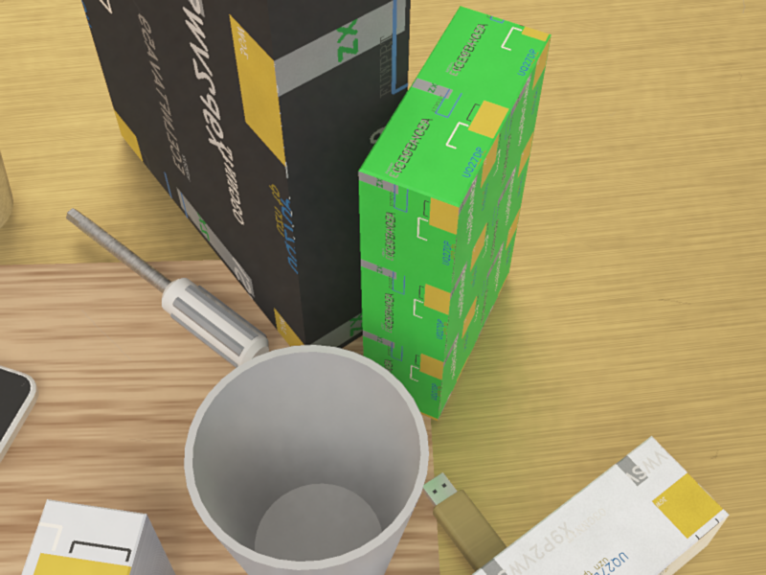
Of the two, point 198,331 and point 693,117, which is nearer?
point 198,331

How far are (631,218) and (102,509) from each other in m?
0.33

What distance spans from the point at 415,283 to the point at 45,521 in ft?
0.55

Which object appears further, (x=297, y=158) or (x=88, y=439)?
(x=88, y=439)

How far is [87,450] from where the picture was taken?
0.51 m

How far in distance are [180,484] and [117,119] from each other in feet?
0.72

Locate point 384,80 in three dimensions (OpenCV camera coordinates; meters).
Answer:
(0.001, -0.078, 0.407)

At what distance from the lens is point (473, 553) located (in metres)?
0.48

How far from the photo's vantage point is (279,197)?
1.420 ft

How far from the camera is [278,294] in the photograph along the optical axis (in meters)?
0.51

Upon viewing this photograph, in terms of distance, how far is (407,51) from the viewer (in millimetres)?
403

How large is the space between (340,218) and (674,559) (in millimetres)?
197

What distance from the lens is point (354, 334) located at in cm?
54.1

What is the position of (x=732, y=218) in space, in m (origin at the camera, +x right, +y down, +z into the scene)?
(0.190, -0.038, 0.591)

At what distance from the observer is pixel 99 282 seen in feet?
1.85

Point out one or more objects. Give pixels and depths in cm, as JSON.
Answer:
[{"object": "screwdriver", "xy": [187, 302], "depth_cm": 53.5}, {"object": "box", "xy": [447, 201], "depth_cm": 38.2}]

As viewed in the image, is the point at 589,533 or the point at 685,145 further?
the point at 685,145

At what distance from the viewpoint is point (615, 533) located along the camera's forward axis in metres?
0.45
